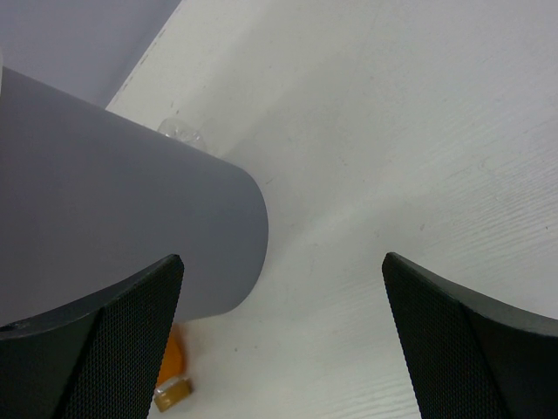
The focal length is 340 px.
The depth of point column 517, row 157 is 23.6cm.
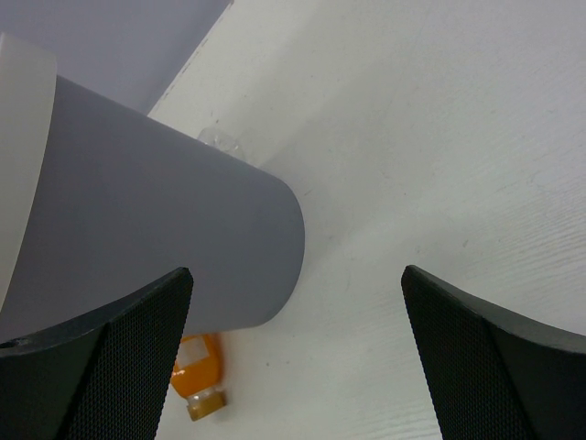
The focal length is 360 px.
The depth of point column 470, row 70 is 29.2cm.
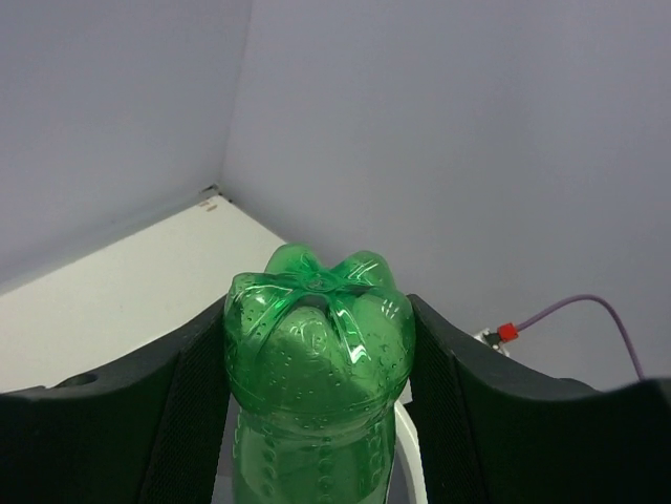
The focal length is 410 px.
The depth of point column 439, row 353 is 9.6cm.
